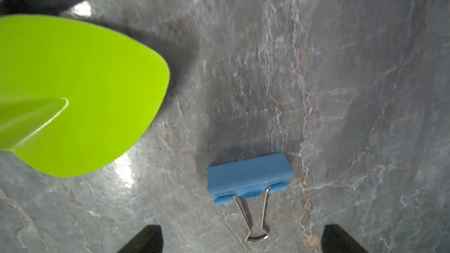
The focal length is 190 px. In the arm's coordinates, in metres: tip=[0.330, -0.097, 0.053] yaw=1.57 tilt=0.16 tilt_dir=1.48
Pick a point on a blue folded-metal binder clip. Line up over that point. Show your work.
Blue folded-metal binder clip: at (241, 179)
Going straight down, the gripper lands at: (232, 193)
Gap right in the picture ≈ 0.005 m
Gap up in the picture ≈ 0.011 m
Picture right, in the arm's axes = (cos(yaw), sin(yaw)) = (cos(1.57), sin(1.57)) = (0.001, 1.000)
Picture up, in the arm's axes = (-sin(yaw), cos(yaw)) = (-1.000, 0.001)
Move = gap right × picture right + gap up × picture up = 0.005 × (0.001, 1.000) + 0.011 × (-1.000, 0.001) = (-0.011, 0.005) m
Goal = tip + move = (0.330, -0.097) + (-0.011, 0.005) = (0.319, -0.092) m
Distance to move = √((-0.011)² + 0.005²) = 0.012 m
Lined up already (within 0.02 m)? 0.012 < 0.02, so yes
